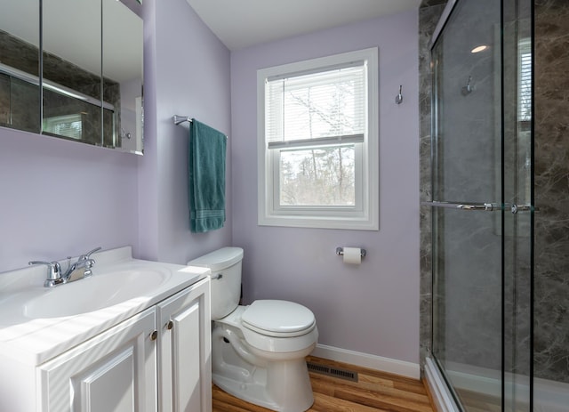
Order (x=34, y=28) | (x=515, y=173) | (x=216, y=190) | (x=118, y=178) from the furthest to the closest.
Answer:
(x=216, y=190), (x=118, y=178), (x=515, y=173), (x=34, y=28)

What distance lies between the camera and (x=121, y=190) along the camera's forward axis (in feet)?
4.23

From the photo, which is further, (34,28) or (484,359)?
(484,359)

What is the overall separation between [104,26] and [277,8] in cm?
97

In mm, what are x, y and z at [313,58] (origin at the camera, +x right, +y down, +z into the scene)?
(204, -1043, 1773)

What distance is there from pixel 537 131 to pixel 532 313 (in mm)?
1108

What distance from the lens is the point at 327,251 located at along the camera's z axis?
176 centimetres

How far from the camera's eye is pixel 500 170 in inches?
42.1

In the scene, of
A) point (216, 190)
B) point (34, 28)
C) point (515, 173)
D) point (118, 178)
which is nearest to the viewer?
point (34, 28)

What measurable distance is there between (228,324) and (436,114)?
177 centimetres

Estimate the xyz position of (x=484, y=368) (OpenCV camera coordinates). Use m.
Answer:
(0.90, 0.73, 1.12)

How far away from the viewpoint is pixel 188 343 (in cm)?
103

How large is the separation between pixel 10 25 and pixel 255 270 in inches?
67.3

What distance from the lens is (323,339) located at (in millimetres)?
1784

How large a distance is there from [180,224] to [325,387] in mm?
1305

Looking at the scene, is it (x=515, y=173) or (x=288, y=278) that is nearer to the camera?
(x=515, y=173)

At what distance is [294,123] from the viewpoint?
188 cm

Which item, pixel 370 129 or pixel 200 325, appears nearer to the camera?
pixel 200 325

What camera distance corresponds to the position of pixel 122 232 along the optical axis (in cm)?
129

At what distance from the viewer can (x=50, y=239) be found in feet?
3.30

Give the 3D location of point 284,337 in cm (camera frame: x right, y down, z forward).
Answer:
(0, 67, 128)

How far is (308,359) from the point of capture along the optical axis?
177cm

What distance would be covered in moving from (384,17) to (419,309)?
1878mm
